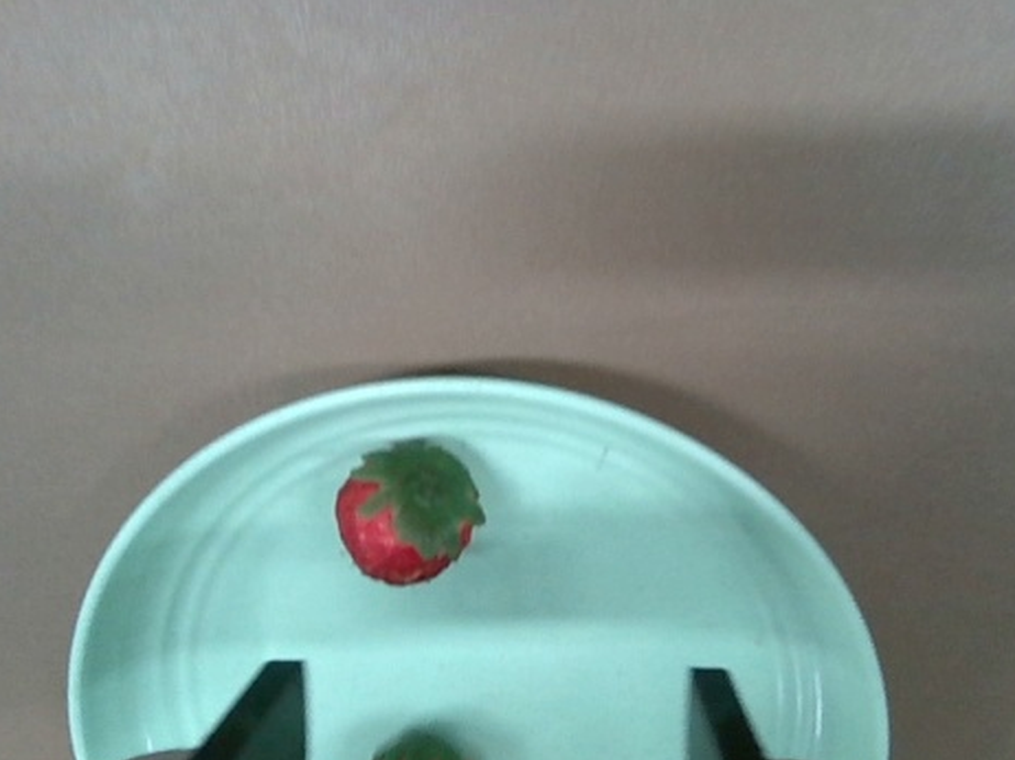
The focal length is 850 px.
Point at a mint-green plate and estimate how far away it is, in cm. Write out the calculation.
Pixel: (633, 563)
Opposite edges: (73, 652), (873, 652)
Size in pixels = 873 - 73 = 800 px
Real size ~ 18.7 cm
Distance = focal length * real size / size in pixels = 850 * 18.7 / 800 = 19.9 cm
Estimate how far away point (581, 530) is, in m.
0.210
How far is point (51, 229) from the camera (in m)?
0.197
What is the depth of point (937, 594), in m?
0.216
